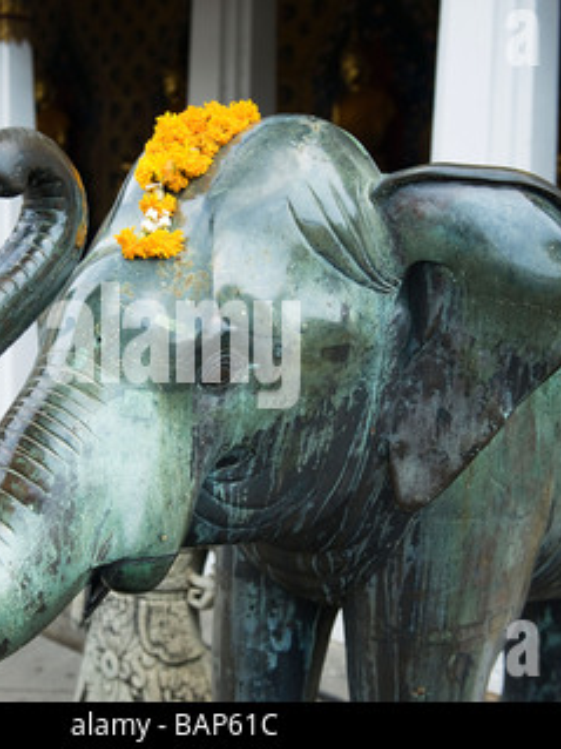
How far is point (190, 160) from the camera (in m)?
1.264
